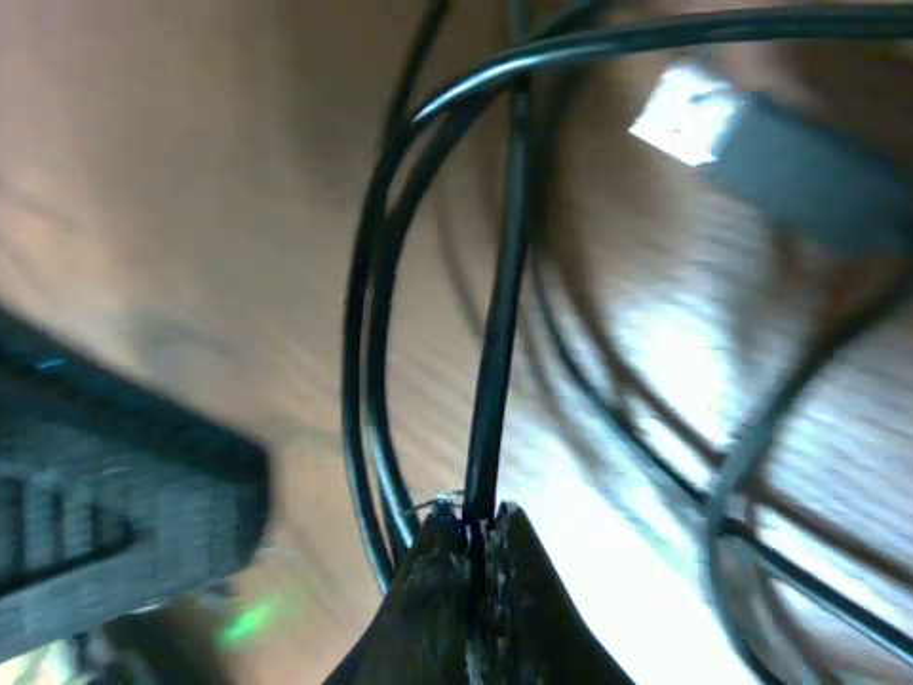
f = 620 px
Query: Quick question, how long is the metal-ended plug in centimeters? Roughly is fine. Just the number.
Result: 5
